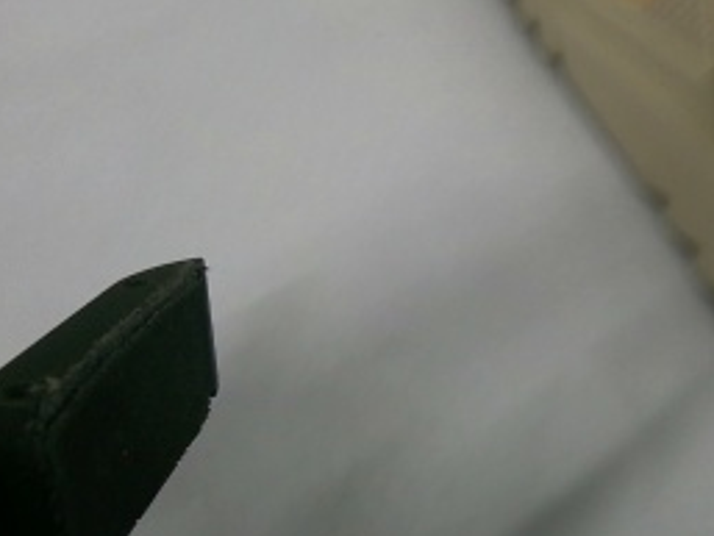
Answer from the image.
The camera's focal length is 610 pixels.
Q1. In terms of depth, which comes first from the camera: the spot at pixel 31,156 or the spot at pixel 651,165? Reply in plain English.
A1. In the depth comparison of the spot at pixel 31,156 and the spot at pixel 651,165, the closer one is the spot at pixel 651,165.

Q2. Please tell me whether the spot at pixel 557,23 or the spot at pixel 534,456 is farther from the camera. Reply in plain English.
A2. Between the spot at pixel 557,23 and the spot at pixel 534,456, the greater distance from the camera belongs to the spot at pixel 557,23.

Q3. Give me the range from the camera to the spot at pixel 545,140. Answer in centimeters. Reply in plain English.
A3. The depth of the spot at pixel 545,140 is 17.2 centimetres.

Q4. How far is the spot at pixel 104,87 from me, looking through this camera in centimeters? Reply in plain English.
A4. The z-distance from the camera to the spot at pixel 104,87 is 19.5 centimetres.

Q5. Report the point-to-point distance between the spot at pixel 534,456 and the spot at pixel 557,23. Answer in centimeters. Reply in plain English.
A5. In the real scene, the spot at pixel 534,456 and the spot at pixel 557,23 are separated by 12.6 centimetres, point to point.

Q6. distance camera the spot at pixel 173,95
Answer in centimeters. Reply in plain English.
A6. The scene depth at the spot at pixel 173,95 is 19.1 centimetres.

